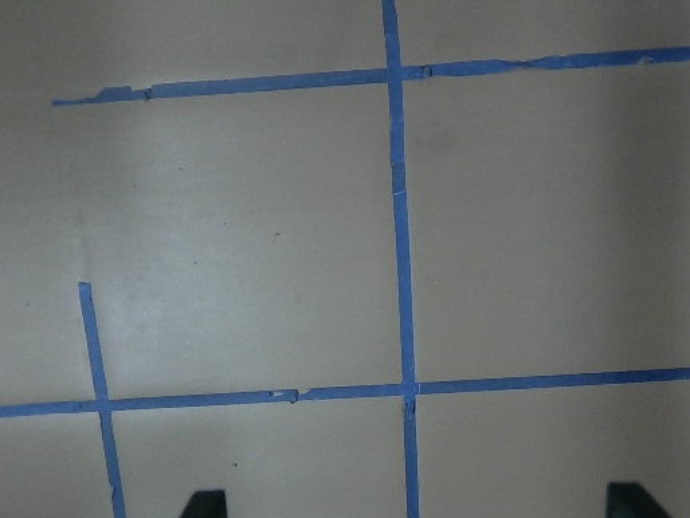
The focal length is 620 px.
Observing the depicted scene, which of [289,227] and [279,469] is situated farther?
[279,469]

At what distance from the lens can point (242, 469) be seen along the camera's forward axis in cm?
51.2

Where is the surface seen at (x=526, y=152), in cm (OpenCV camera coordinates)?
(13.3, -7.8, 45.5)

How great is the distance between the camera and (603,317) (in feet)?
1.556

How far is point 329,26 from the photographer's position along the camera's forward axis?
446 mm

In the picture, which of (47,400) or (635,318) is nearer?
(635,318)

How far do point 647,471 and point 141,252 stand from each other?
1.442 feet

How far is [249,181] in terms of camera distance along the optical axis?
1.539 feet

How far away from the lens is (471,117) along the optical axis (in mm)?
453

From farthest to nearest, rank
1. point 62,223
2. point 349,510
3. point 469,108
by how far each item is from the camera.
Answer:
point 349,510
point 62,223
point 469,108

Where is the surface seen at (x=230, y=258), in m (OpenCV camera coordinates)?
(-0.087, 0.000, 0.481)

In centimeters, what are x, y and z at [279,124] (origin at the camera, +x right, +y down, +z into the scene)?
(-4.7, -9.8, 46.0)

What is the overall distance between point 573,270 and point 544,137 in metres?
0.103

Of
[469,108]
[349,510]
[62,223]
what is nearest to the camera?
[469,108]

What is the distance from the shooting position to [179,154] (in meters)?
0.468

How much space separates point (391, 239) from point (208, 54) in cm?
18.7

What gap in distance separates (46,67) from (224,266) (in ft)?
0.626

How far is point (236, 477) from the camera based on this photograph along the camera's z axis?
1.686 feet

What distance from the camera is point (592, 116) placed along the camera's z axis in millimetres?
448

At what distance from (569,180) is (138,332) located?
349mm

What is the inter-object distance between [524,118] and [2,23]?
381 mm

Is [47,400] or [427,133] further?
[47,400]

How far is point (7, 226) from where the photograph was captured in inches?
19.08
